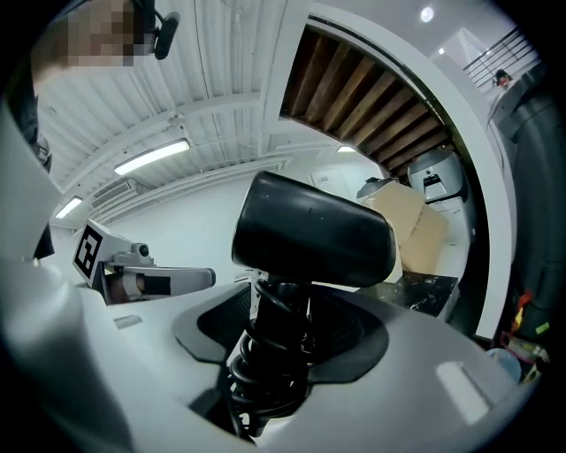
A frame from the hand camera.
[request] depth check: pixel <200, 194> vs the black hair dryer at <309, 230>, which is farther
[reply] pixel <200, 194>
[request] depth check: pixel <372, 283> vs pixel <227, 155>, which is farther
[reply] pixel <227, 155>
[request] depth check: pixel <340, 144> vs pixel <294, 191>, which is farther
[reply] pixel <340, 144>
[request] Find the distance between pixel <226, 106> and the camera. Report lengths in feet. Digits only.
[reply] 4.2
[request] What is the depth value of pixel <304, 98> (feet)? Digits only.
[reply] 4.6
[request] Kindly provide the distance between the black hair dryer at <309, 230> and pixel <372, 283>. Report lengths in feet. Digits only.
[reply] 0.2
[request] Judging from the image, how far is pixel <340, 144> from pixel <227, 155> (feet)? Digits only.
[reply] 8.5
